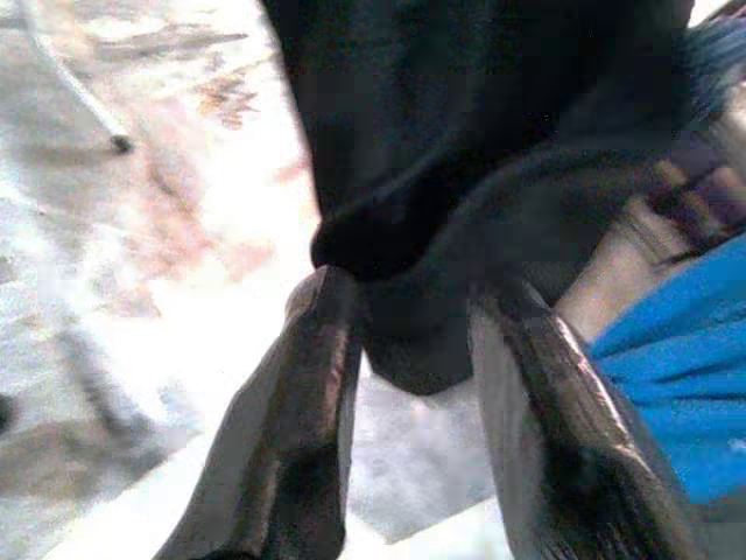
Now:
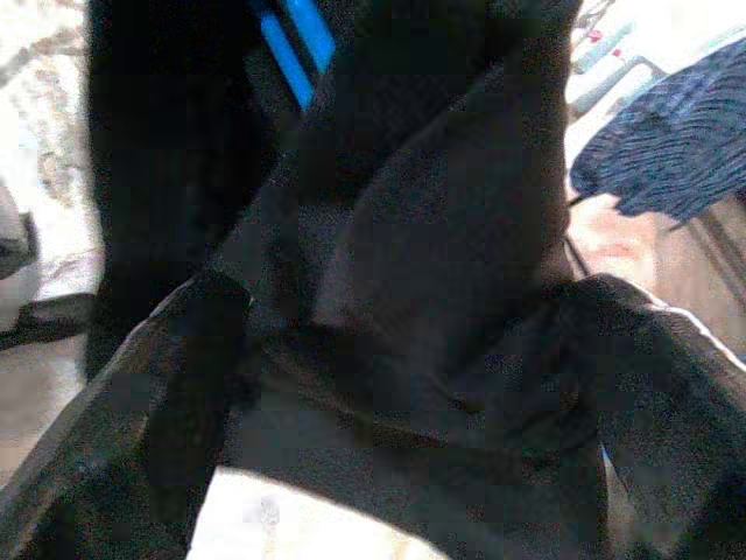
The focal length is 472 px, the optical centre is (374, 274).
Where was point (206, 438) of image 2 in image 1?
on the gripper
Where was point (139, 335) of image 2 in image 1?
on the gripper
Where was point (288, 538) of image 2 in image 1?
out of view
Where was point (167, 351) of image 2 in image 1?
on the gripper
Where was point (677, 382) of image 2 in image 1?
on the gripper
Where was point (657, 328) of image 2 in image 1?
on the gripper
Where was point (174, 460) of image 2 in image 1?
on the gripper
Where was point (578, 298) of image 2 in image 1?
on the gripper
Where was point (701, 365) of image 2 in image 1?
on the gripper
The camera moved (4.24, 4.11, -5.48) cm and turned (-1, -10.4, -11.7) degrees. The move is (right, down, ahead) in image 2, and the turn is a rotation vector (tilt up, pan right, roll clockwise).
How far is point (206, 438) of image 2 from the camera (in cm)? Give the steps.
Match in image 1: it moves with the camera, so can't triangulate
Estimated depth ≈ 7.6 cm
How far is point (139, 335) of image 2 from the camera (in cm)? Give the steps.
Match in image 1: it moves with the camera, so can't triangulate
Estimated depth ≈ 6.8 cm
